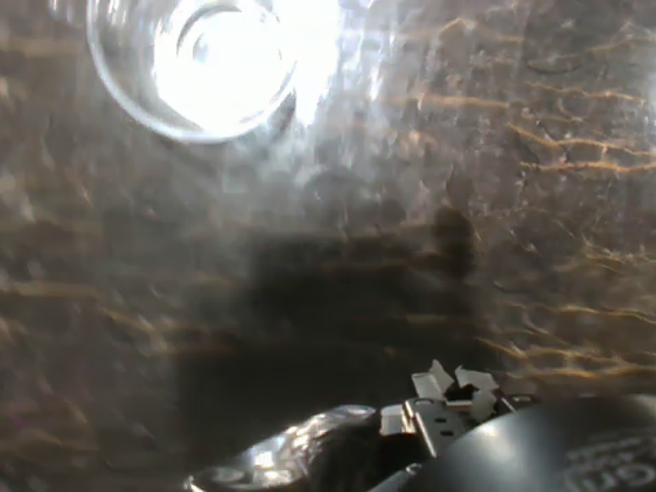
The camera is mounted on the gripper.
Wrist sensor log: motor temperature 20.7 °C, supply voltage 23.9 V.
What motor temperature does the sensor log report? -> 20.7 °C
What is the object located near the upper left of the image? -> It is a clear, round vessel that resembles a drinking glass.
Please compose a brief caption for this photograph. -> A robot's wrist camera views a dark, streaked surface bearing a clear round vessel.
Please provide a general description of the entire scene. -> The photograph looks down on a dark brown surface marked with lighter, irregular streaks. A clear, round, transparent vessel stands near the top left beside a bright glare, and a dark shadow falls across the middle. Parts of a gripper are visible along the bottom edge.
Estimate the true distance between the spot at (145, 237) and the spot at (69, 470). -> Roughly 6.7 inches
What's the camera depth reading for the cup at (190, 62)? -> Roughly 15.3 inches
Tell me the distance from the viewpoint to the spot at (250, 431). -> Roughly 17.1 inches
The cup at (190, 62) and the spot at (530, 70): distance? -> Roughly 8.6 inches
